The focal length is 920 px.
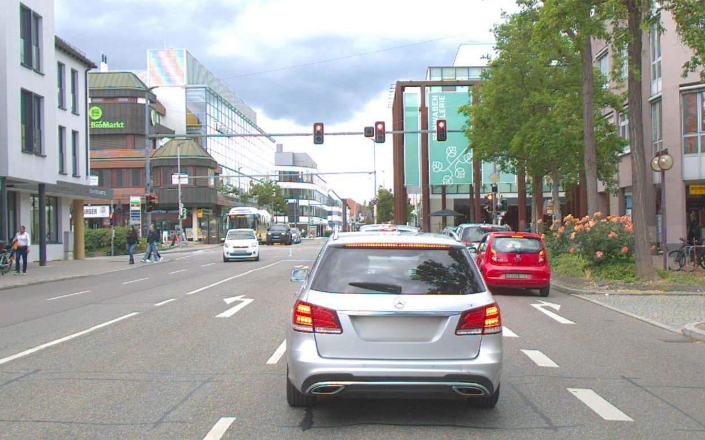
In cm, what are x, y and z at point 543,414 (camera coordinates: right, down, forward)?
(159, 154, 754)

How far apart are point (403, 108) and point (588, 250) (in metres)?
51.3

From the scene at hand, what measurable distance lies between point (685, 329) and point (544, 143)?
18192 mm

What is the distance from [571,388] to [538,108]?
28192mm

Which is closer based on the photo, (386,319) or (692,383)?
(386,319)

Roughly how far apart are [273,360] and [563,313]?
8.04m

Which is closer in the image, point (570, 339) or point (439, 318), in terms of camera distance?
point (439, 318)

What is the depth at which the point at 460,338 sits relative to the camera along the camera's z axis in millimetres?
6988

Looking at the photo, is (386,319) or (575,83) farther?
(575,83)

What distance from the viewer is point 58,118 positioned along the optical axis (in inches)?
1871

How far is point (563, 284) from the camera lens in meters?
23.9

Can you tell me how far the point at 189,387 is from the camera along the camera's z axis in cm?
891

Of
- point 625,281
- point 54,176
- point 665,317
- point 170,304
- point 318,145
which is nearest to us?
point 665,317

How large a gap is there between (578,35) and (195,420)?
20962mm

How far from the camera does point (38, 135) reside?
38.4m

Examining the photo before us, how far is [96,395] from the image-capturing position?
845 cm

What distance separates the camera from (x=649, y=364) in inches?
410

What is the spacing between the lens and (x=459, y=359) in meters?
6.93

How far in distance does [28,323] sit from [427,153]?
62083 mm

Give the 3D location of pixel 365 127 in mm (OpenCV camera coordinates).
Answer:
(655, -4382, 45704)

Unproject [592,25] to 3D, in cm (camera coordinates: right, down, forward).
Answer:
(636, -492, 2403)

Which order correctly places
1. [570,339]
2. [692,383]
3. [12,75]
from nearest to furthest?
[692,383] → [570,339] → [12,75]

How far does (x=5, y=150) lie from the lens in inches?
1368
